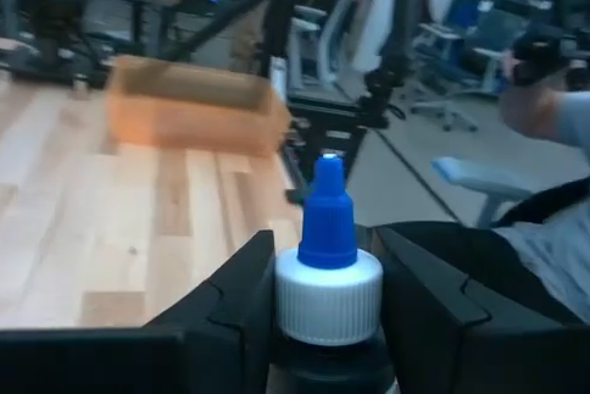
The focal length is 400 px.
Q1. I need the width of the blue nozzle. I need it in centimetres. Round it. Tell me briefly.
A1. Around 1 cm across.

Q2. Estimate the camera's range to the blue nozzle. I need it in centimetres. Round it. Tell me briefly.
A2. Roughly 9 cm from the viewpoint.

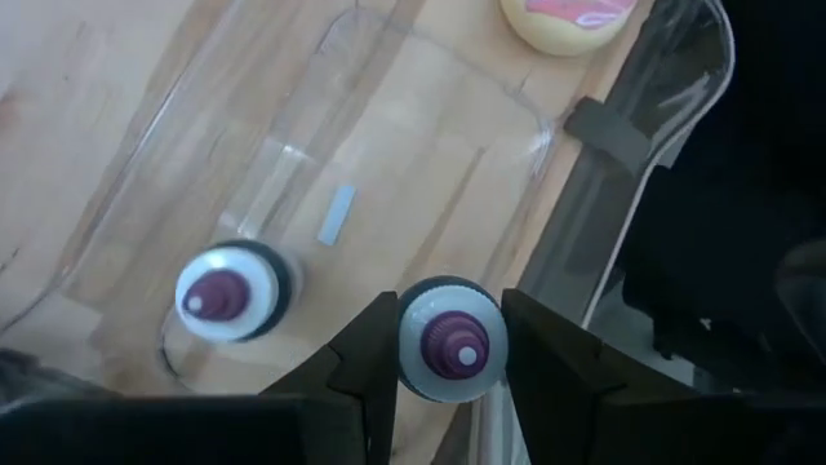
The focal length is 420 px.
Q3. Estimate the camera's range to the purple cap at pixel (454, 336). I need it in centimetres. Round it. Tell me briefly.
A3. Roughly 9 cm from the viewpoint.

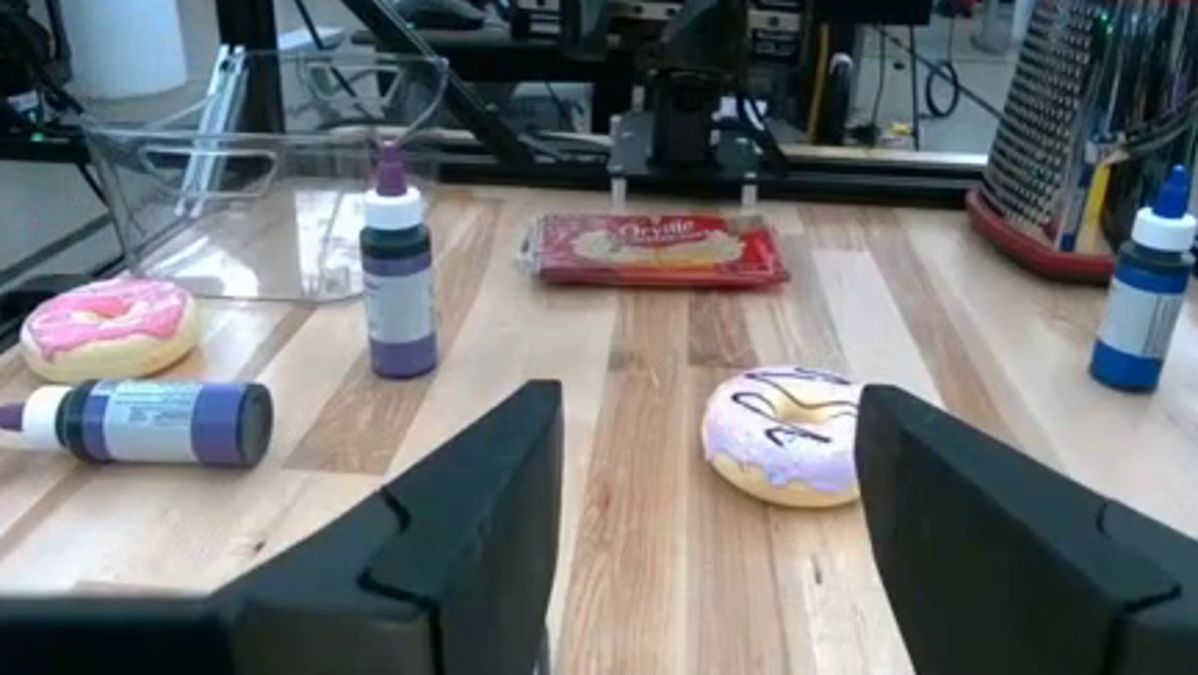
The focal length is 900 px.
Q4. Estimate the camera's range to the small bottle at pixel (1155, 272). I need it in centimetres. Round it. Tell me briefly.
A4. Roughly 45 cm from the viewpoint.

